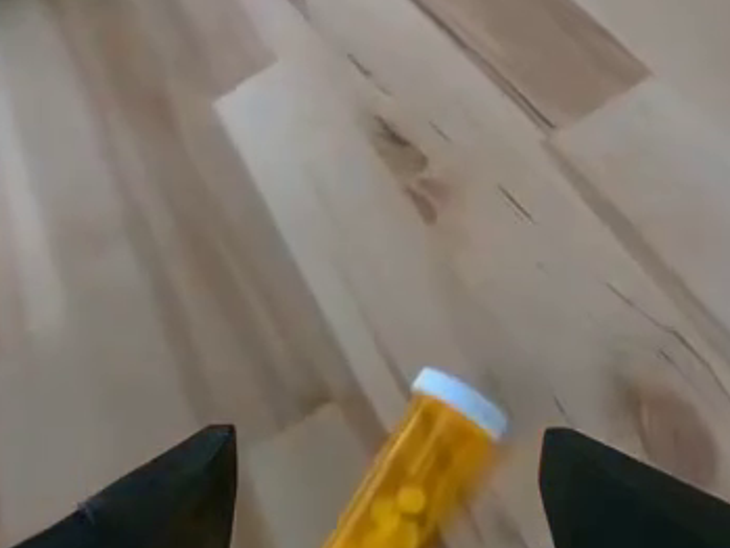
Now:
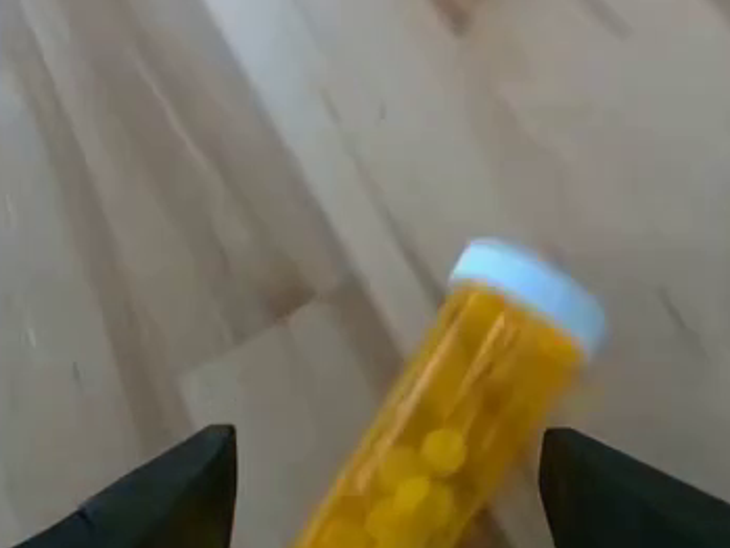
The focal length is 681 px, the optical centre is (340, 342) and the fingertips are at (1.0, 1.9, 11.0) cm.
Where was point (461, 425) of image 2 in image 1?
[419, 481]
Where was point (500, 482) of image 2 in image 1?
[445, 517]
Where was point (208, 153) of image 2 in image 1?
[263, 304]
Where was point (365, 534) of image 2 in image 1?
out of view
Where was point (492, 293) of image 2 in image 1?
[436, 400]
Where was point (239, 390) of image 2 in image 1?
[281, 460]
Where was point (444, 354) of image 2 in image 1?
[408, 436]
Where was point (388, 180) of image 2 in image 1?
[380, 321]
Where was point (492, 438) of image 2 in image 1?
[442, 487]
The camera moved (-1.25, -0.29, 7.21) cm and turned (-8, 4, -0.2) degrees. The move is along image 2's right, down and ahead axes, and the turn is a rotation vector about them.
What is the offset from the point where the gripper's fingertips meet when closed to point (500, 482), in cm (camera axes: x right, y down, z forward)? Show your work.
In image 1: (445, 517)
Lens distortion: small
With the camera's turn undone = (445, 517) rotated by (8, -4, 0.2) degrees = (394, 418)
Parallax in x = 394 - 500 = -106 px
Pixels from centre = 394 - 340 = 54 px
Depth = (focal length * move right - pixels from centre * move ahead) / parallax = (681 * (-1.25) - 54 * 7.21) / (-106) = (-851.25 - 389.34) / (-106) = -1240.59 / (-106) = 11.7 cm
Right of the camera = (x - centre x) * depth / focal length = (500 - 340) * 11.7 / 681 = 2.7 cm
Down from the camera = (y - centre y) * depth / focal length = (482 - 342) * 11.7 / 681 = 2.4 cm
From the fingertips = (right, down, depth) - fingertips = (2.7, 2.4, 11.7) - (1.0, 1.9, 11.0) = (1.7, 0.5, 0.7) cm
Between the fingers? maybe
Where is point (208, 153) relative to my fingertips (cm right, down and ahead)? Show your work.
In image 1: (263, 304)
Lens distortion: small
With the camera's turn undone = (263, 304) rotated by (8, -4, 0.2) degrees = (213, 206)
Parallax in y = 206 - 153 = 53 px
Pixels from centre = 206 - 342 = -136 px
Depth = (focal length * move down - pixels from centre * move ahead) / parallax = (681 * (-0.29) - (-136) * 7.21) / 53 = (-197.49 - (-980.56)) / 53 = 783.07 / 53 = 14.8 cm
Right of the camera = (x - centre x) * depth / focal length = (208 - 340) * 14.8 / 681 = -2.9 cm
Down from the camera = (y - centre y) * depth / focal length = (153 - 342) * 14.8 / 681 = -4.1 cm
From the fingertips = (right, down, depth) - fingertips = (-2.9, -4.1, 14.8) - (1.0, 1.9, 11.0) = (-3.9, -6.0, 3.8) cm
Between the fingers? no
